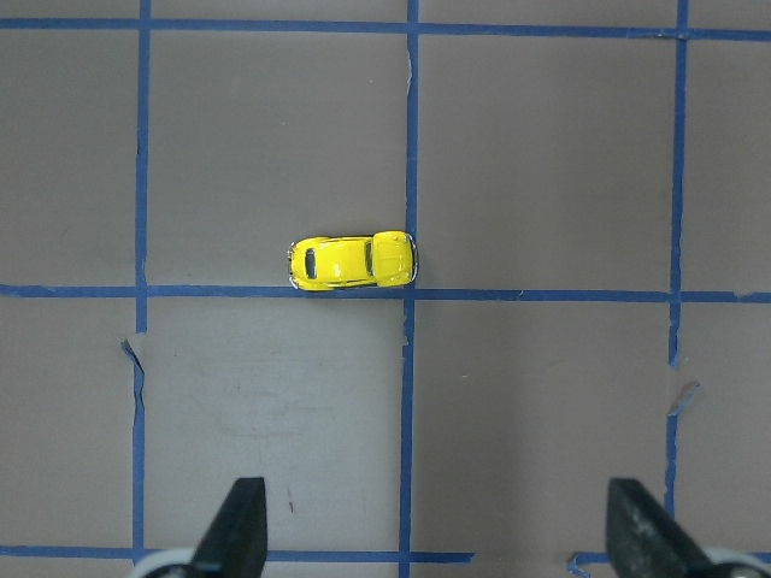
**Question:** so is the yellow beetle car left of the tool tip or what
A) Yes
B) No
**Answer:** A)

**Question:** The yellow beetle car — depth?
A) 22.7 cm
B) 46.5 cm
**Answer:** B)

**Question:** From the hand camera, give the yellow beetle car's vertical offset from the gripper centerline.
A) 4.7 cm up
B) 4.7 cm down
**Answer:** A)

